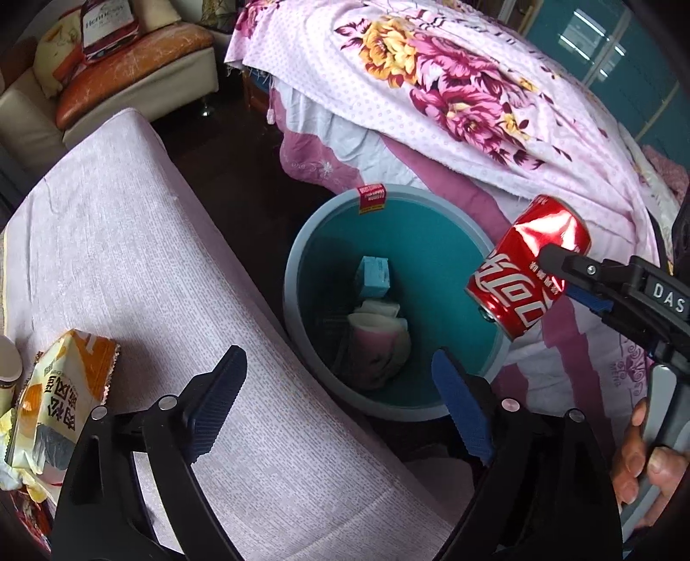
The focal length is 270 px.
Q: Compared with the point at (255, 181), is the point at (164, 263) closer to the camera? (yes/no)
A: Yes
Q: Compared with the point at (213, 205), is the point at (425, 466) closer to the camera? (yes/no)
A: Yes
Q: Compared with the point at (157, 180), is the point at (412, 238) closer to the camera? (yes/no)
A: No
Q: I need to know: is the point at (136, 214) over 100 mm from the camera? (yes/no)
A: Yes
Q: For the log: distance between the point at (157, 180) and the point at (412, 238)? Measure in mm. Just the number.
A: 302
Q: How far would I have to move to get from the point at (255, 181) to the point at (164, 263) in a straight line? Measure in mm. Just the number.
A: 791
